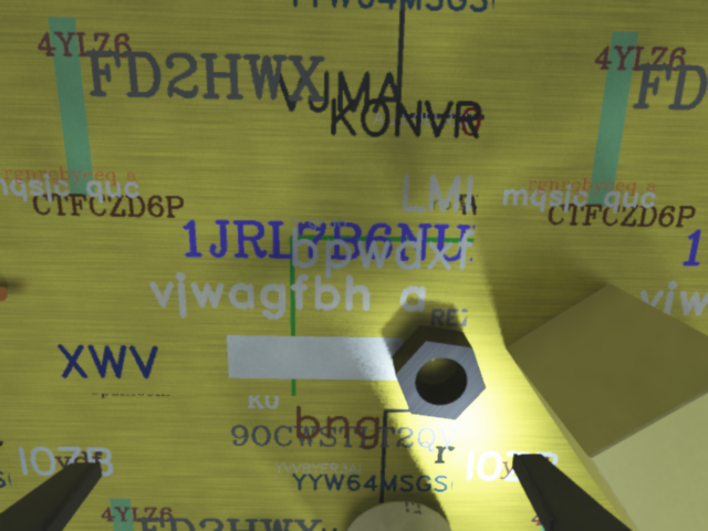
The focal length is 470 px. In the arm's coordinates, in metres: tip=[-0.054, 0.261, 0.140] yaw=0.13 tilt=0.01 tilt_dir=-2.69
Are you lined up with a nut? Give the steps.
Nut: pixel (444, 393)
Where the gripper would land: (323, 342)
Offset right in the picture ≈ 0.050 m
Offset up in the picture ≈ -0.020 m
Picture right, in the arm's axes = (cos(yaw), sin(yaw)) = (cos(0.13), sin(0.13)) = (0.992, 0.130)
Picture up, in the arm's axes = (-sin(yaw), cos(yaw)) = (-0.130, 0.992)
Move = offset right · picture right + offset up · picture up = 0.050 · (0.992, 0.130) + (-0.020) · (-0.130, 0.992) = (0.052, -0.013) m
Target = tip + move = (-0.054, 0.261) + (0.052, -0.013) = (-0.002, 0.248) m
Distance to move = √(0.052² + (-0.013)²) = 0.054 m
Lined up (within 0.02 m)? 0.054 ≥ 0.02, so no
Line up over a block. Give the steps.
Block: pixel (628, 404)
Where the gripper would land: (323, 342)
Offset right in the picture ≈ 0.092 m
Offset up in the picture ≈ 0.007 m (measured in the arm's xy plane; from this camera angle, the point appears below the landing spot)
Picture right, in the arm's axes = (cos(yaw), sin(yaw)) = (cos(0.13), sin(0.13)) = (0.992, 0.130)
Picture up, in the arm's axes = (-sin(yaw), cos(yaw)) = (-0.130, 0.992)
Move = offset right · picture right + offset up · picture up = 0.092 · (0.992, 0.130) + 0.007 · (-0.130, 0.992) = (0.090, 0.019) m
Target = tip + move = (-0.054, 0.261) + (0.090, 0.019) = (0.036, 0.280) m
Distance to move = √(0.090² + 0.019²) = 0.092 m
Already lined up (within 0.02 m)? 0.092 ≥ 0.02, so no
